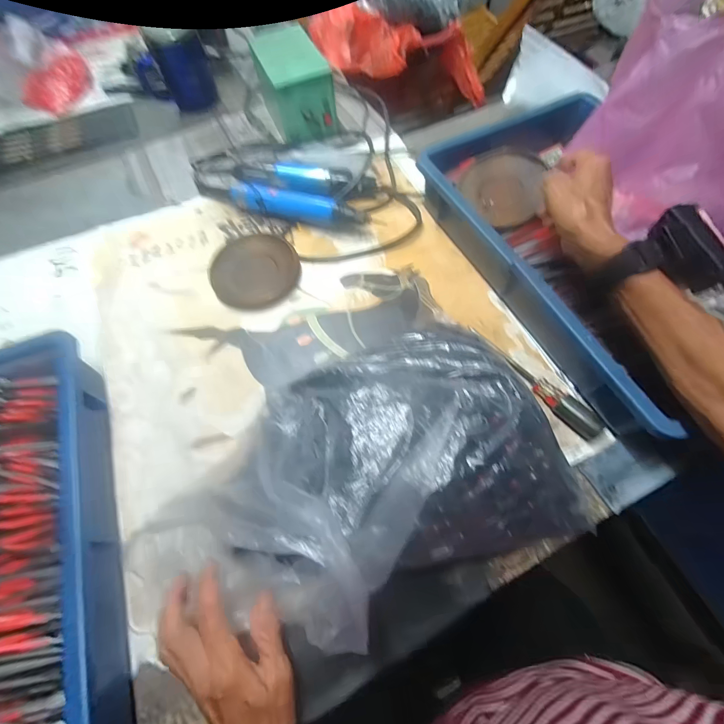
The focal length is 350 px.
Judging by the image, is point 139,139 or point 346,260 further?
point 139,139

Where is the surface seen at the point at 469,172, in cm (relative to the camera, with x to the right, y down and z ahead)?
(14.4, -25.3, 47.0)

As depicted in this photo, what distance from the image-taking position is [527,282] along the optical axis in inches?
14.75

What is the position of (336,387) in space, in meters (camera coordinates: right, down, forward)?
(-0.023, 0.023, 0.320)

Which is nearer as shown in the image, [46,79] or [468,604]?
[468,604]

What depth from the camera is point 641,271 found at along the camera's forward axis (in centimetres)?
28.1

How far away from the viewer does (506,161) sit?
1.511 ft

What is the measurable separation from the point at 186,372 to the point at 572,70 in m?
0.71

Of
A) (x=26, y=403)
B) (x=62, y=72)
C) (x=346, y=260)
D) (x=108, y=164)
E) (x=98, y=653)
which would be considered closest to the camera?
(x=98, y=653)

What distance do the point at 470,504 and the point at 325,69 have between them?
609 mm

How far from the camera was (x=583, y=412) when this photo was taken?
14.37 inches

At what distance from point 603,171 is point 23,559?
0.60m

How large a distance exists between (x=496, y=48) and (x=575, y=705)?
1.28 metres

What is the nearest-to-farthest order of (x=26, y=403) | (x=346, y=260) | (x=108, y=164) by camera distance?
(x=26, y=403)
(x=346, y=260)
(x=108, y=164)

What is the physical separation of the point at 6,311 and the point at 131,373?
216 mm

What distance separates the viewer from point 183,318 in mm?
455

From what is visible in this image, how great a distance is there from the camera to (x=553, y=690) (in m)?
0.28

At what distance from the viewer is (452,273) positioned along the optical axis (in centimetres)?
47.1

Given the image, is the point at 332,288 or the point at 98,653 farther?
the point at 332,288

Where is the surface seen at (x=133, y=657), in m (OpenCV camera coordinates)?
(-0.195, 0.253, 0.301)

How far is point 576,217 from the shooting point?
31.1 cm

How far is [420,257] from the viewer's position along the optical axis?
1.577 ft

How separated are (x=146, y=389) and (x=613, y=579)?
1052 mm
